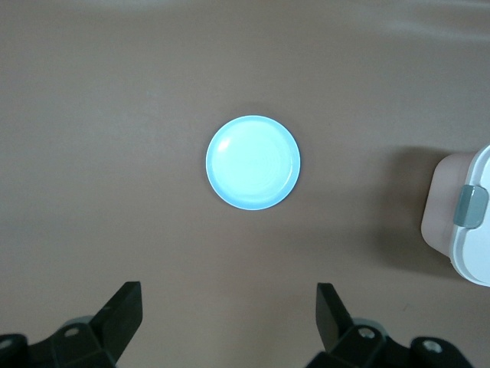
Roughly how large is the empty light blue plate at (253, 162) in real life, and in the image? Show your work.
Physical size ≈ 18.8 cm
Edge pixels: (205, 162), (300, 162)
Size in the image = 300 - 205 = 95 px
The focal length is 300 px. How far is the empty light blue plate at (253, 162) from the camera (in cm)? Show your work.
Distance = focal length × physical size / size in the image = 300 × 18.8 / 95 = 59.4 cm
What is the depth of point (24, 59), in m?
0.59
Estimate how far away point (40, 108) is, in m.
0.60
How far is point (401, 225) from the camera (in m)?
0.61
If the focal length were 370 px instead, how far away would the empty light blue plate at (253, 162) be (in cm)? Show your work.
Distance = focal length × physical size / size in the image = 370 × 18.8 / 95 = 73.2 cm
